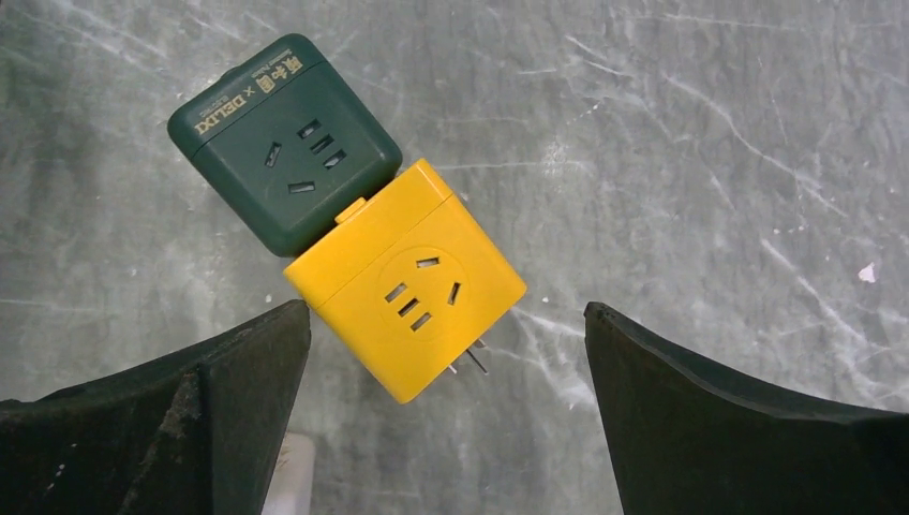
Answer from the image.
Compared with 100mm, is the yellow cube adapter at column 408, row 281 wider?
no
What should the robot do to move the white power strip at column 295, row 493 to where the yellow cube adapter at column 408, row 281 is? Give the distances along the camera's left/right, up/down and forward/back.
39mm to the right, then 71mm up, then 5mm back
